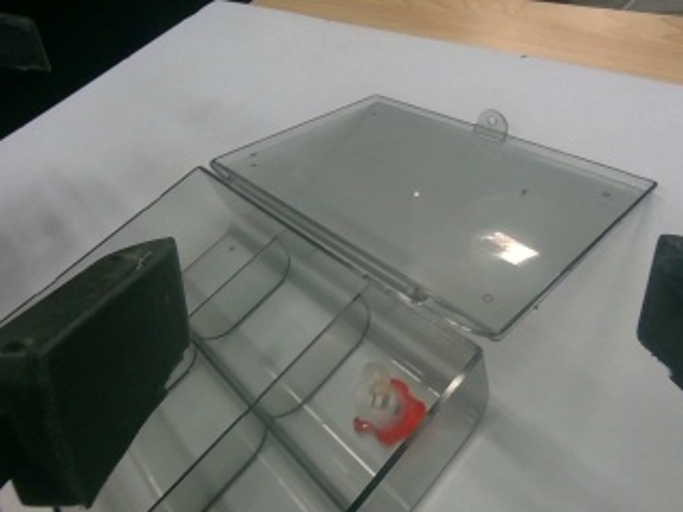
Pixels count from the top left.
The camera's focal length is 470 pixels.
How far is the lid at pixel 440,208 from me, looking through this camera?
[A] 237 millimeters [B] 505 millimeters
[A] 237 millimeters
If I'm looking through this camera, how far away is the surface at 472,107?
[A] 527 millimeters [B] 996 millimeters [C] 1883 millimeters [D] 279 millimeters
[D] 279 millimeters
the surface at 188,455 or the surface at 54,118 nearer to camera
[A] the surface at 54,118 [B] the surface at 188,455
[B] the surface at 188,455
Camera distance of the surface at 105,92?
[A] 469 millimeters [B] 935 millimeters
[A] 469 millimeters
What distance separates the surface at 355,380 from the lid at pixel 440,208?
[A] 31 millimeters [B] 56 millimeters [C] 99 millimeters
[C] 99 millimeters
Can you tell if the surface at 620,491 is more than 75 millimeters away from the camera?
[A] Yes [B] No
[A] Yes
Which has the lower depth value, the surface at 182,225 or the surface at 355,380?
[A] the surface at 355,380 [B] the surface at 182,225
[A] the surface at 355,380
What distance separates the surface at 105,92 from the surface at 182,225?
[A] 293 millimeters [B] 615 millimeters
[A] 293 millimeters
